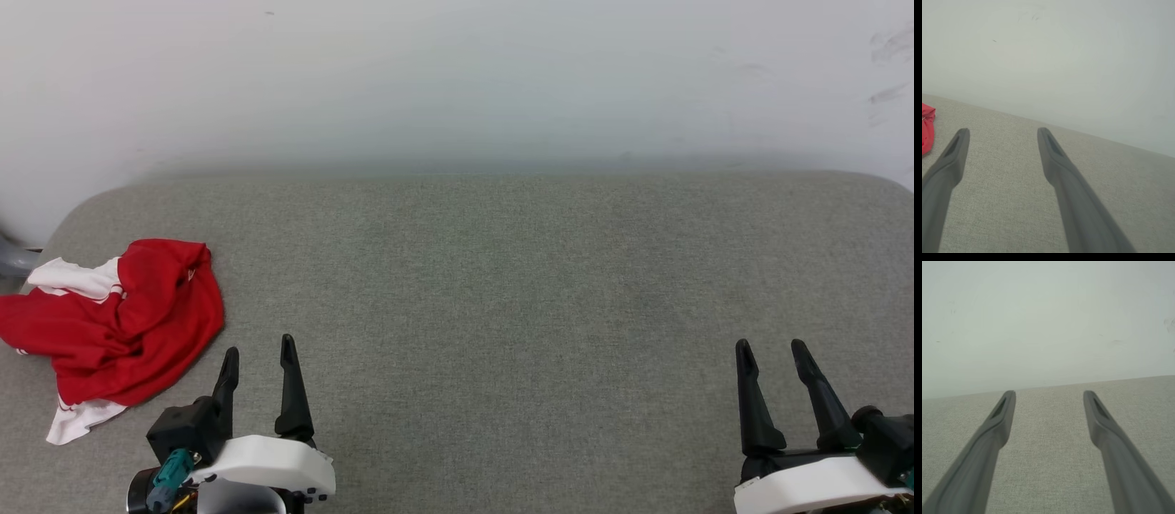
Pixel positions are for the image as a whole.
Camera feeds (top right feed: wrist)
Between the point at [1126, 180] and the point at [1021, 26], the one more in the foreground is the point at [1126, 180].
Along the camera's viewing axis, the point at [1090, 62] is 590 millimetres out.
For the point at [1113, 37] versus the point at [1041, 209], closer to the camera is the point at [1041, 209].
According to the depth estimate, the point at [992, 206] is 222 millimetres from the camera.
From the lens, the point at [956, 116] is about 366 millimetres away.
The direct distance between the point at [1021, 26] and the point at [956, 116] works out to 347 millimetres.
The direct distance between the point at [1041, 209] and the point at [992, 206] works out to 70 millimetres.
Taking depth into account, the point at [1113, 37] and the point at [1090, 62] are 95 millimetres apart.
